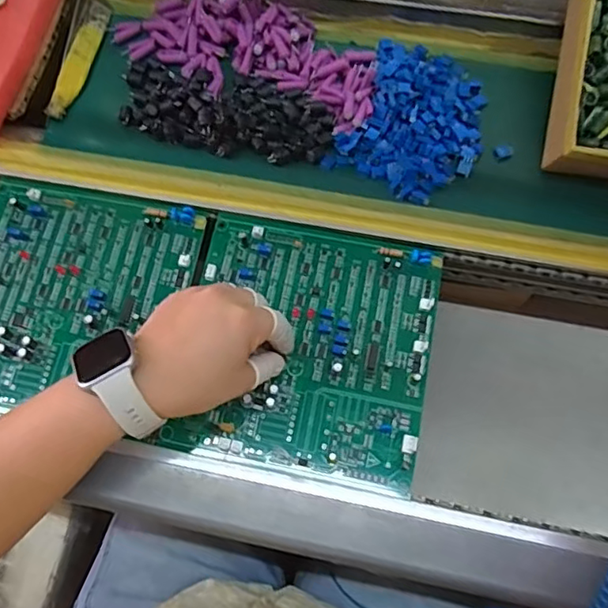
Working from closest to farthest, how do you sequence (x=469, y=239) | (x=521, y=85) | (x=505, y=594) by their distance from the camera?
(x=505, y=594) < (x=469, y=239) < (x=521, y=85)

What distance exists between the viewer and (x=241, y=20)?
1.661 ft

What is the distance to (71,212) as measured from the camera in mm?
456

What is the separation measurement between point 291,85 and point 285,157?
2.89 inches

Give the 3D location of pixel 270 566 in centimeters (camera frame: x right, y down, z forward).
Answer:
(-3.6, 26.3, 55.6)

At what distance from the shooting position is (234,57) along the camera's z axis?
0.503m

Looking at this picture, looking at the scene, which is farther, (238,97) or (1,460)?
(238,97)

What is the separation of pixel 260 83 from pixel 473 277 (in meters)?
0.240

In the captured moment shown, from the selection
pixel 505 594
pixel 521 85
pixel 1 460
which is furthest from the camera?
pixel 521 85

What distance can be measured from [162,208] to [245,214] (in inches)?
2.65

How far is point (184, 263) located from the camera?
44.3cm

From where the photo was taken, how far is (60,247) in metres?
0.445

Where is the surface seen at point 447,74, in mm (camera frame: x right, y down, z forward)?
(115, -186, 498)

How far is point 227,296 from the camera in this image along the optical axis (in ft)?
1.156

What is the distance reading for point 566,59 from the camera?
466 mm

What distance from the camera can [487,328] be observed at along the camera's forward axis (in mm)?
563

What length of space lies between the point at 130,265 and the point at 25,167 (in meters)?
0.129

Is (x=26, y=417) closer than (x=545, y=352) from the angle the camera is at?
Yes

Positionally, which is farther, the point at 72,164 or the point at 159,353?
the point at 72,164

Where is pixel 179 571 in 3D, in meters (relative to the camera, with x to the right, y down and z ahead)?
(-0.114, 0.243, 0.498)

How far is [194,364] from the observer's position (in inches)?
13.03

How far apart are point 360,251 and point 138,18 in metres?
0.300
